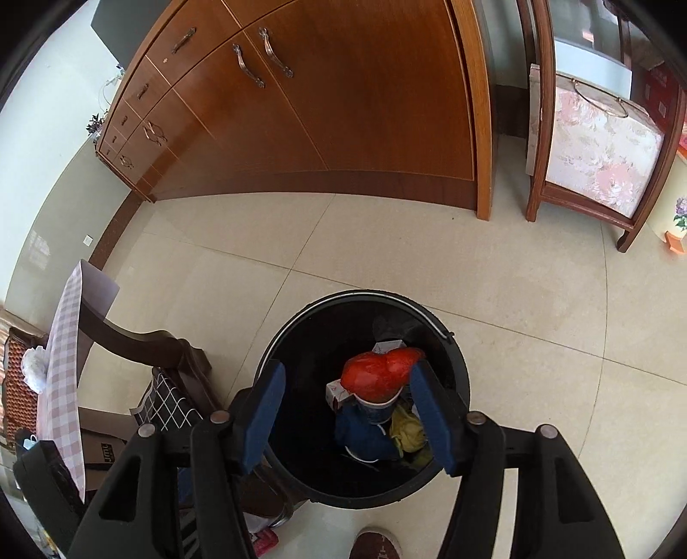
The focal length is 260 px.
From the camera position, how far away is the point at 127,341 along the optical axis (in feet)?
1.445

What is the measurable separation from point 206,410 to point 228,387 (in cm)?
12.3

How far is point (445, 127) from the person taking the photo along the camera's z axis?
0.389m

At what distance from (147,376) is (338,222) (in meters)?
0.906

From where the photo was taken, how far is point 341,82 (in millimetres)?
381

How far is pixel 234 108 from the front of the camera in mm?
524

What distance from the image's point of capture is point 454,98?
323 millimetres

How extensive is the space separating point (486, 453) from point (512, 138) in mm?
950

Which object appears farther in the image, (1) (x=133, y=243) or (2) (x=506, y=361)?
(1) (x=133, y=243)

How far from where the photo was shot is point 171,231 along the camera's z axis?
1.183 meters

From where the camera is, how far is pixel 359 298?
0.301 meters

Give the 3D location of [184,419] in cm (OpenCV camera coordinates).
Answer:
(-36.0, 27.4, 45.8)

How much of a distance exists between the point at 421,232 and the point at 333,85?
38.6 cm

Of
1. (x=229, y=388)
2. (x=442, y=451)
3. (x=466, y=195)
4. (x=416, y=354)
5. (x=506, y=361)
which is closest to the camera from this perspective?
(x=442, y=451)

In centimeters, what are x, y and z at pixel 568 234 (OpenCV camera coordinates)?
(52.4, -14.6, 44.6)

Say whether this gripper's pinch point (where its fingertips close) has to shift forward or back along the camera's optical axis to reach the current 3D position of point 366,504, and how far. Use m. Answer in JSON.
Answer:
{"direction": "forward", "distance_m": 0.065}

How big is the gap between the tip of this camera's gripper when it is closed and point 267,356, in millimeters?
203

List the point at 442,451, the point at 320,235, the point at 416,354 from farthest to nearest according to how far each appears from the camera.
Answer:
the point at 320,235
the point at 416,354
the point at 442,451

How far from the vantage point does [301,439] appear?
0.316 meters

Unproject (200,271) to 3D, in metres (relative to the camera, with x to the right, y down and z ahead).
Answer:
(-0.546, -0.093, 0.877)

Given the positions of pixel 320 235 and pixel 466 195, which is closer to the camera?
pixel 466 195

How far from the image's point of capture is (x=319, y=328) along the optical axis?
341 mm

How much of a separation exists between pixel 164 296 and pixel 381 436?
101.6 centimetres

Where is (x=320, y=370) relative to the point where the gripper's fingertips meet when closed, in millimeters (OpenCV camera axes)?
(-40, 77, 264)

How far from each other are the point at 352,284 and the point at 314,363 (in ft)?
0.872

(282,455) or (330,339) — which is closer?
(282,455)

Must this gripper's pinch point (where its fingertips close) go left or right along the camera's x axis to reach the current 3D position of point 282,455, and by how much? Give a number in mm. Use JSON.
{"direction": "left", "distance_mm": 75}
